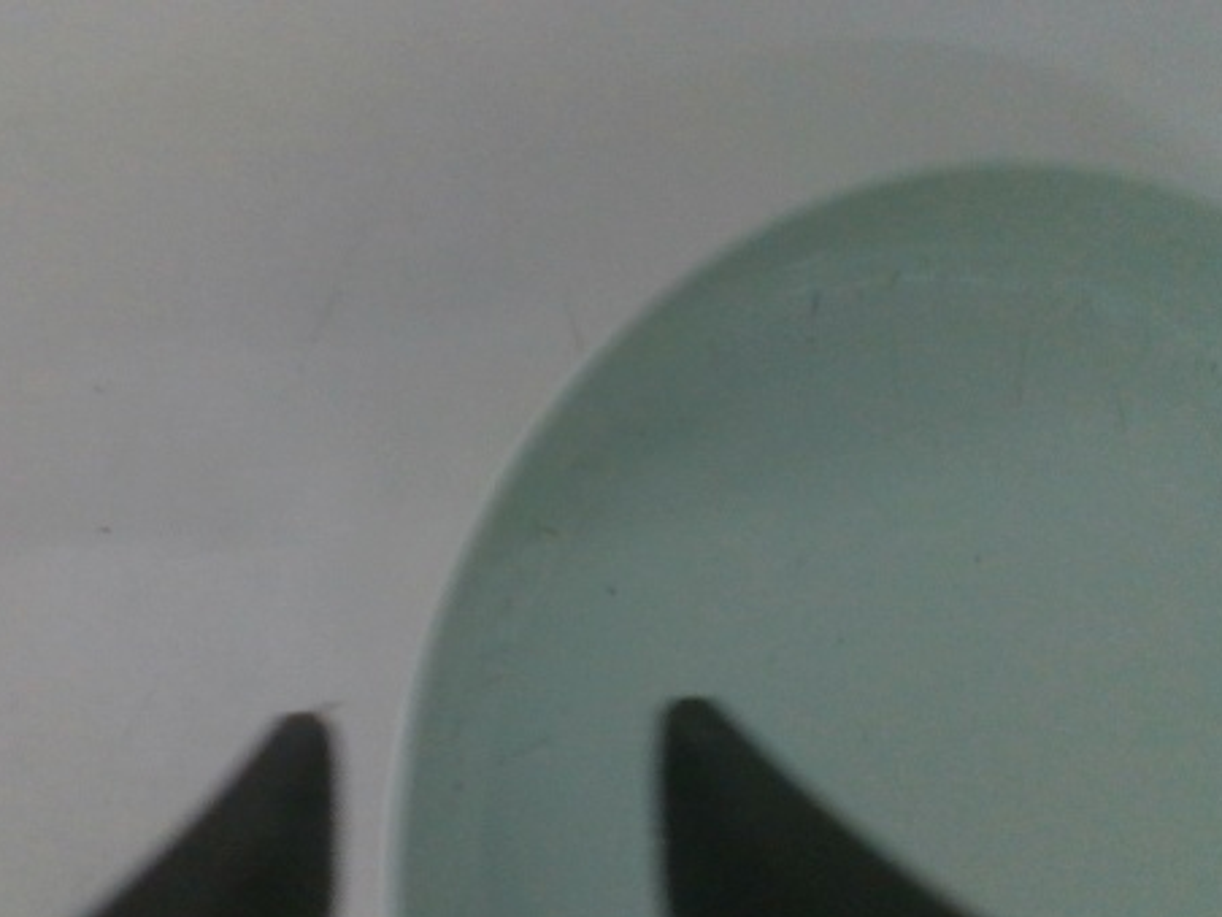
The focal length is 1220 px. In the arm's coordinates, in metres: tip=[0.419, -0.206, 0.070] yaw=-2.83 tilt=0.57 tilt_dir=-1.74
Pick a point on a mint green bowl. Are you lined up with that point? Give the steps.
Mint green bowl: pixel (907, 509)
Going straight down, the gripper lands at: (403, 749)
Offset right in the image: about 0.077 m
Offset up in the image: about 0.031 m
Image right, in the arm's axes = (cos(yaw), sin(yaw)) = (cos(-2.83), sin(-2.83)) = (-0.952, -0.307)
Image up, in the arm's axes = (-sin(yaw), cos(yaw)) = (0.307, -0.952)
Move = offset right * image right + offset up * image up = 0.077 * (-0.952, -0.307) + 0.031 * (0.307, -0.952) = (-0.064, -0.053) m
Goal = tip + move = (0.419, -0.206) + (-0.064, -0.053) = (0.355, -0.259) m
Distance to move = sqrt((-0.064)^2 + (-0.053)^2) = 0.083 m
Lined up (within 0.02 m)? 0.083 >= 0.02, so no
